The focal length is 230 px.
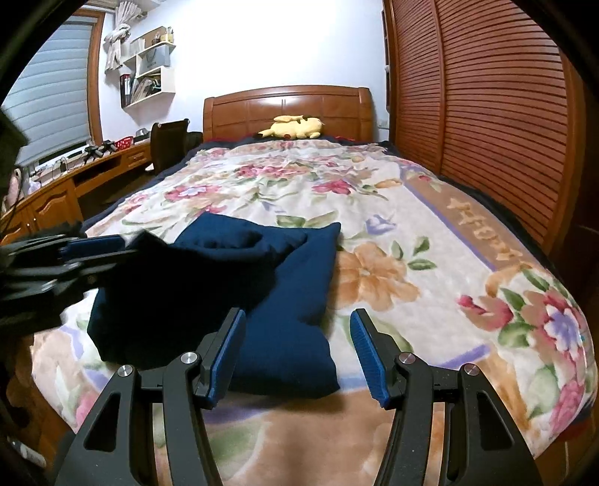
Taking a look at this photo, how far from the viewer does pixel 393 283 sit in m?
0.294

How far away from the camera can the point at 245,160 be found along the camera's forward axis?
1.178 m

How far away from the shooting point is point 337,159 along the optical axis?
3.384 feet

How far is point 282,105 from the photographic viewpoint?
62.35 inches

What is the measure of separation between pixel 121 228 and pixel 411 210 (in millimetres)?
738

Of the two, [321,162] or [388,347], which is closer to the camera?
[388,347]

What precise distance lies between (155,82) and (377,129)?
1.984 m

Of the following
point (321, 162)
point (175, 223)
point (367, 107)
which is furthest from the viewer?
point (367, 107)

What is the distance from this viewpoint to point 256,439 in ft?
0.447

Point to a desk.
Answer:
(56,191)

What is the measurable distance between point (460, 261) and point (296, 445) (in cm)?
33.2

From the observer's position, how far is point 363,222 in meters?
0.447

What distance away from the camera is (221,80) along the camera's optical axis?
1525 millimetres

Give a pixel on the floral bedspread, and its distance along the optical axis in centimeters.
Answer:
[412,232], 40.1 centimeters

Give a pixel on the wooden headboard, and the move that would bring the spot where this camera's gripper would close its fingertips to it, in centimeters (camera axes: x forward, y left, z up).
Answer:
(288, 108), offset (146.0, 8.6, 118.0)

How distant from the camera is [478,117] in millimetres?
524

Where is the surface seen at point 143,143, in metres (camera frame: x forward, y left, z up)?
(1.492, 1.302, 0.942)

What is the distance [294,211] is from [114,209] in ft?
2.436

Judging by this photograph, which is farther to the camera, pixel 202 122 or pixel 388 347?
pixel 202 122

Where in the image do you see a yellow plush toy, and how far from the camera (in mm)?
(294, 127), 1486 mm

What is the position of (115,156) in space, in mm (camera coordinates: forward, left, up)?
(1218, 1333, 726)
